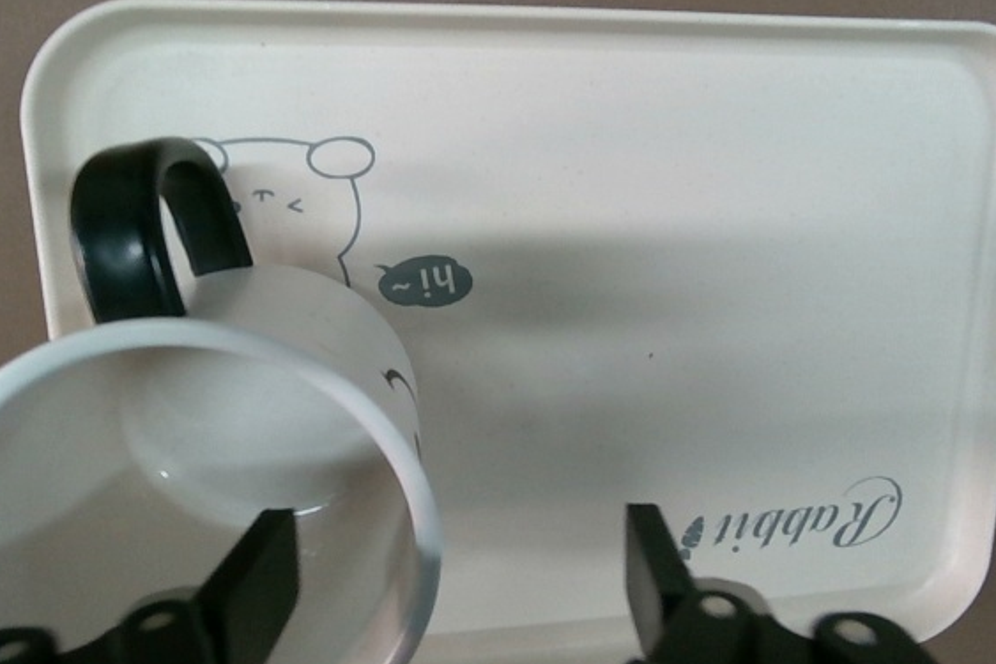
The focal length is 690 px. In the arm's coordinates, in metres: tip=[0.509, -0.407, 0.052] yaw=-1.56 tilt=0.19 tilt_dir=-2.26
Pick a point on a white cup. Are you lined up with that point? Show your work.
White cup: at (202, 445)
Spot straight below the gripper: (448, 430)
Offset right in the picture ≈ -0.075 m
Offset up in the picture ≈ 0.002 m
Picture right, in the arm's axes = (cos(yaw), sin(yaw)) = (cos(-1.56), sin(-1.56)) = (0.011, -1.000)
Picture up, in the arm's axes = (-sin(yaw), cos(yaw)) = (1.000, 0.011)
Move = offset right * picture right + offset up * picture up = -0.075 * (0.011, -1.000) + 0.002 * (1.000, 0.011) = (0.001, 0.075) m
Goal = tip + move = (0.509, -0.407) + (0.001, 0.075) = (0.510, -0.332) m
Length of the move = sqrt(0.001^2 + 0.075^2) = 0.075 m
Lined up (within 0.02 m)? 0.075 >= 0.02, so no
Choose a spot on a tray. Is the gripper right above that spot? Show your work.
Tray: at (733, 197)
Spot straight below the gripper: (448, 430)
Offset right in the picture ≈ 0.096 m
Offset up in the picture ≈ 0.071 m
Picture right, in the arm's axes = (cos(yaw), sin(yaw)) = (cos(-1.56), sin(-1.56)) = (0.011, -1.000)
Picture up, in the arm's axes = (-sin(yaw), cos(yaw)) = (1.000, 0.011)
Move = offset right * picture right + offset up * picture up = 0.096 * (0.011, -1.000) + 0.071 * (1.000, 0.011) = (0.072, -0.095) m
Goal = tip + move = (0.509, -0.407) + (0.072, -0.095) = (0.581, -0.502) m
Length of the move = sqrt(0.072^2 + (-0.095)^2) = 0.119 m
Lined up (within 0.02 m)? 0.119 >= 0.02, so no
